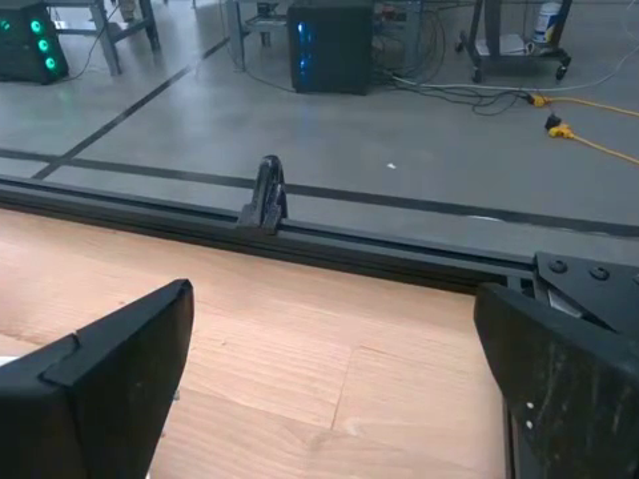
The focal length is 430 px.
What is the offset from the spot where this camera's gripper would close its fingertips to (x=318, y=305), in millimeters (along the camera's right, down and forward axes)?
(-5, 20, 144)

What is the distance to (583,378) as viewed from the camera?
7.6 cm

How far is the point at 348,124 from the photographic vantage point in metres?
2.33

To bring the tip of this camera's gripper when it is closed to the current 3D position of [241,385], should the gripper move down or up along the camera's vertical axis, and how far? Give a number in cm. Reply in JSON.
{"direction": "down", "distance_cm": 5.5}

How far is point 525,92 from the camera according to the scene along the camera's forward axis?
2.56 metres

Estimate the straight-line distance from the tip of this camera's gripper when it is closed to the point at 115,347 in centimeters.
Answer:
5.5

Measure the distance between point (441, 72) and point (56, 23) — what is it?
288.3cm

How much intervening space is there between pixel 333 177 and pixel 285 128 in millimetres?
556

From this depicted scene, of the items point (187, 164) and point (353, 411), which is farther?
point (187, 164)

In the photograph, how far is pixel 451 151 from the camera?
209.4 cm

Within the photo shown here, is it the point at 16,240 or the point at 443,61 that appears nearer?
the point at 16,240

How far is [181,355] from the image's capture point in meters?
0.10

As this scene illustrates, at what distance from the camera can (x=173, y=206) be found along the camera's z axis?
0.31 metres

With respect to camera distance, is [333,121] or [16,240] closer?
[16,240]

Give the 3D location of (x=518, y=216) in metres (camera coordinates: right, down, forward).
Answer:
(0.765, -0.090, 1.703)

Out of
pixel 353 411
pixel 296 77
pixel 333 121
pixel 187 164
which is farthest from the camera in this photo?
pixel 296 77

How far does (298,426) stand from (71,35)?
154.50 inches

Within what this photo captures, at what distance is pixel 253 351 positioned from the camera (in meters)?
0.23

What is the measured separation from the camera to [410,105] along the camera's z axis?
8.207ft

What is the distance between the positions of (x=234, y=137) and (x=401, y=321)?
2.14 meters

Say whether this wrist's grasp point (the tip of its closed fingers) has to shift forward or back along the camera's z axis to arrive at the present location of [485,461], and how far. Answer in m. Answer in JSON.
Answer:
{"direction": "forward", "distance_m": 0.076}

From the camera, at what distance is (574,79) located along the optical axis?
2720 mm

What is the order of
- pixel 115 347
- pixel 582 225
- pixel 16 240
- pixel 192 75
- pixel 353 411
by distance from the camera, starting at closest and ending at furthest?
pixel 115 347, pixel 353 411, pixel 16 240, pixel 582 225, pixel 192 75

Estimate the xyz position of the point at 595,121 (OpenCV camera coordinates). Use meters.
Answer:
(1.429, -0.611, 2.296)

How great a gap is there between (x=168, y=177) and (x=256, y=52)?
178.2cm

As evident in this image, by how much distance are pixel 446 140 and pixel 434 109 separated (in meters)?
0.36

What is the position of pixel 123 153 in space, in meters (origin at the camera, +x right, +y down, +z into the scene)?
(-1.003, -0.439, 2.145)
